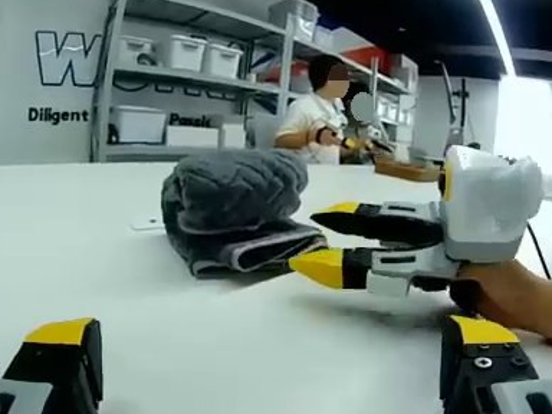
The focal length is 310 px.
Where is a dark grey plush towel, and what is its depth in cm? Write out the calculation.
Position in the image: (230, 203)
Endpoints: (238, 151), (247, 270)
Apparent span = sqrt((247 - 238)^2 + (270 - 151)^2) = 119 px
True span: about 10.5 cm
Distance from the camera = focal length * true span / apparent span = 310 * 10.5 / 119 = 27.4 cm
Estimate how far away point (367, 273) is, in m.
0.211
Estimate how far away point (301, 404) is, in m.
0.130
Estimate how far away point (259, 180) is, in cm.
26.7
